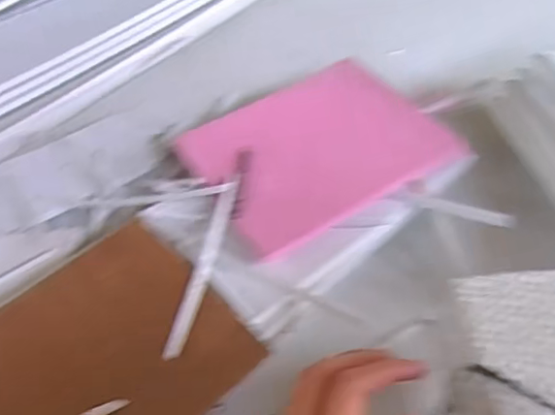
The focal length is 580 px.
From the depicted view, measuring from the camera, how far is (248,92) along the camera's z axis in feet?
2.870

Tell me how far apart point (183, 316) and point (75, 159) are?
30.0 cm

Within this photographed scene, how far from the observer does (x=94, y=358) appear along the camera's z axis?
1.876ft

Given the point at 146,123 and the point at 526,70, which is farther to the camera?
the point at 146,123

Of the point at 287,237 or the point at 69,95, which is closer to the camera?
the point at 287,237

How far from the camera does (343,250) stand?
61.8 centimetres

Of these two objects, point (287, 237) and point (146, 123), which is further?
point (146, 123)

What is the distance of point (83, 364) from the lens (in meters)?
0.567

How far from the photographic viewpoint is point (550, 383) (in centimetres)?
34.3

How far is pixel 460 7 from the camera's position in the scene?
0.915 meters

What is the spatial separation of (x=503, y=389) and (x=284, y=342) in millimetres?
244

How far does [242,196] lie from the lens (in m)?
0.648

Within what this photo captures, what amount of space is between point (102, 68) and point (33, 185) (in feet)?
0.918

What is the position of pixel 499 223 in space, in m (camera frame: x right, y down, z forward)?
(0.235, 0.017, 0.618)

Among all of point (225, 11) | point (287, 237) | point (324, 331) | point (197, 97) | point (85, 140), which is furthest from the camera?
point (225, 11)

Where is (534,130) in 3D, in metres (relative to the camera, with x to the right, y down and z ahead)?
(0.288, -0.086, 0.655)

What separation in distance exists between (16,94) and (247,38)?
1.262ft

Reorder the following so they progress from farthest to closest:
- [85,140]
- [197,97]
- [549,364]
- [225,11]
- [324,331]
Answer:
[225,11] > [197,97] > [85,140] > [324,331] > [549,364]

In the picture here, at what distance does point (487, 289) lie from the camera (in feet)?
1.269

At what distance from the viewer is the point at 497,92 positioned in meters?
0.706

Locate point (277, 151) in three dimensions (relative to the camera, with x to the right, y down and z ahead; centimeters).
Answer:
(-0.1, -6.5, 68.5)

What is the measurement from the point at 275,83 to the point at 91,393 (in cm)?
52.5

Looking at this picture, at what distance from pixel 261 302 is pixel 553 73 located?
0.398 metres
